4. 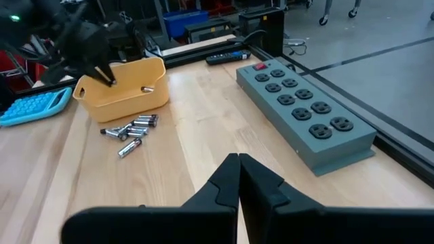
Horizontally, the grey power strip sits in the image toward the right.
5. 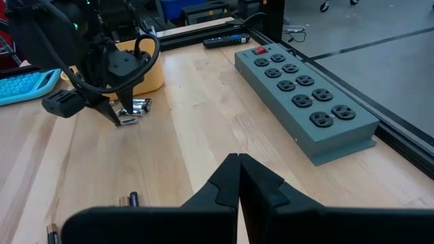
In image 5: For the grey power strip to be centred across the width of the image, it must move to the left.
